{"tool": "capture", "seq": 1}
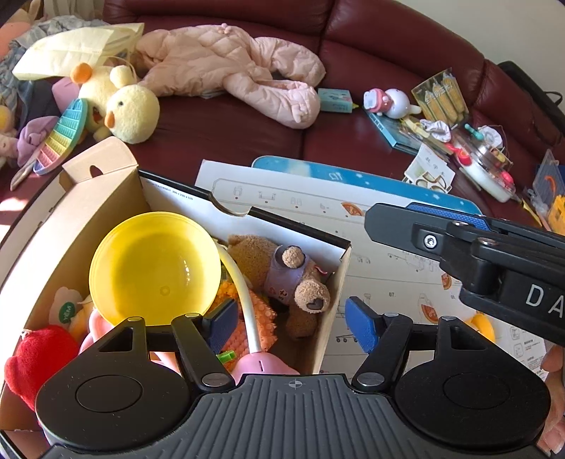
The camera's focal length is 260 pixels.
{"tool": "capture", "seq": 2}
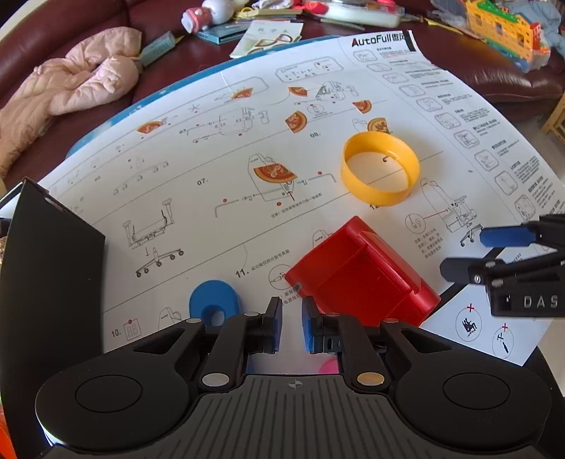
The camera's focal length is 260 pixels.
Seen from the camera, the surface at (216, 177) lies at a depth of 10.1 inches.
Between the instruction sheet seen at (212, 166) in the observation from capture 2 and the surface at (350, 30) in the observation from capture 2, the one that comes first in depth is the instruction sheet seen at (212, 166) in the observation from capture 2.
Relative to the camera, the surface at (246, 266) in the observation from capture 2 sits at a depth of 8.5 inches.
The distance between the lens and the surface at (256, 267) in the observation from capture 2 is 8.4 inches.
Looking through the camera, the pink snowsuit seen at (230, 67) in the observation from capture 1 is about 21.9 inches away.
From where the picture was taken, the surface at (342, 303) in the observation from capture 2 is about 6.8 inches away.
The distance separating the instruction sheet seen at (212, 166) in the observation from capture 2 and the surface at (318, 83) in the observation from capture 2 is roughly 7.9 inches.
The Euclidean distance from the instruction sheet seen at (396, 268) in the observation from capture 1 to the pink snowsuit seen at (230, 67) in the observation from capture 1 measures 23.9 inches.
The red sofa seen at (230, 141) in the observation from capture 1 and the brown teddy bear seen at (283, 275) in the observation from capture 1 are 14.5 inches apart.
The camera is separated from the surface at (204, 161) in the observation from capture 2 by 10.6 inches.
